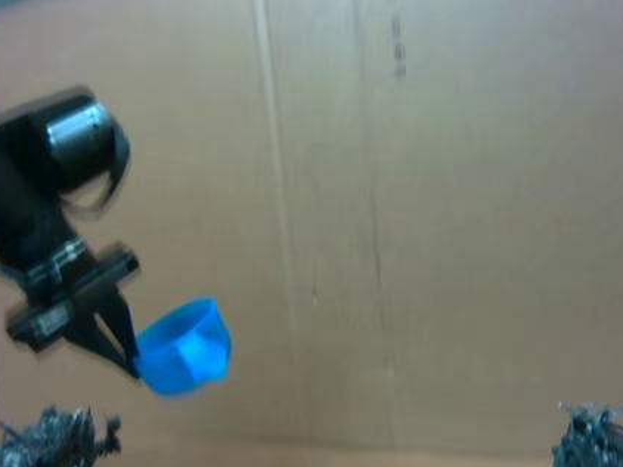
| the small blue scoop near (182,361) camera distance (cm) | 38.1 |
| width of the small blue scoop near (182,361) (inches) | 3.2 |
